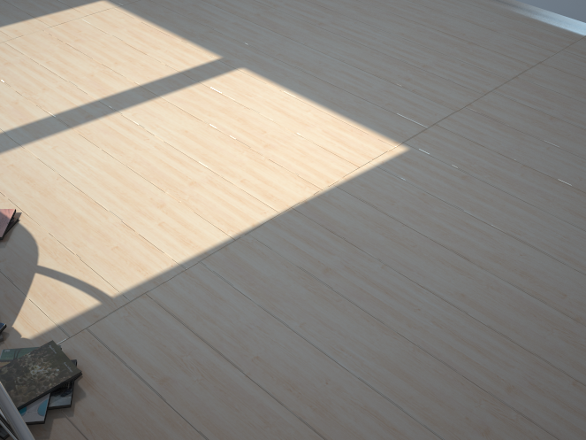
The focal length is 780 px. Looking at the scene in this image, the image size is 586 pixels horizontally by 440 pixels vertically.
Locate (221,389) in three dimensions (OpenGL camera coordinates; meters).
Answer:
(-0.23, -0.55, -2.58)

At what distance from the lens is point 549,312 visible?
2830 mm

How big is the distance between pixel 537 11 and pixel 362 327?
3.14m

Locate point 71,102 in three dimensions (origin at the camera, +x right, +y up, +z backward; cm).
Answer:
(-115, 61, -412)

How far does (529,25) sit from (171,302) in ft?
10.4

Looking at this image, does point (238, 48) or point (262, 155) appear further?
point (238, 48)

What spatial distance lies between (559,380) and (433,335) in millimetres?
447

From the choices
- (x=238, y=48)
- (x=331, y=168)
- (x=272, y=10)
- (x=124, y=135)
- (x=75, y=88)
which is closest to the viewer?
(x=331, y=168)

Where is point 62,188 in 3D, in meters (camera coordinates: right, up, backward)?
(-1.01, 0.14, -3.50)

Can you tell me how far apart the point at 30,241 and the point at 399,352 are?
1547 millimetres

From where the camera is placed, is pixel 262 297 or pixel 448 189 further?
pixel 448 189

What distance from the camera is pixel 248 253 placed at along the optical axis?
10.2 ft

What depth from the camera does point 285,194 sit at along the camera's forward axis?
3.44 metres

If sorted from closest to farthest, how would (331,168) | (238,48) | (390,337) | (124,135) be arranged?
(390,337) → (331,168) → (124,135) → (238,48)

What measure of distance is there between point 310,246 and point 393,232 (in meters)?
0.35

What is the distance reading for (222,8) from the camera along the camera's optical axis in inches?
201

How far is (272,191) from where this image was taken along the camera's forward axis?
3.46 meters

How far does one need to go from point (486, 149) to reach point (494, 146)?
5 cm

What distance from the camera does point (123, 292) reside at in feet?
9.70

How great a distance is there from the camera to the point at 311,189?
11.4 ft

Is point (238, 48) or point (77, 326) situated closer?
point (77, 326)

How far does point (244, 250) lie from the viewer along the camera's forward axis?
3.14 m

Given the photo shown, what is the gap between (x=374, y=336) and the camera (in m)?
2.75
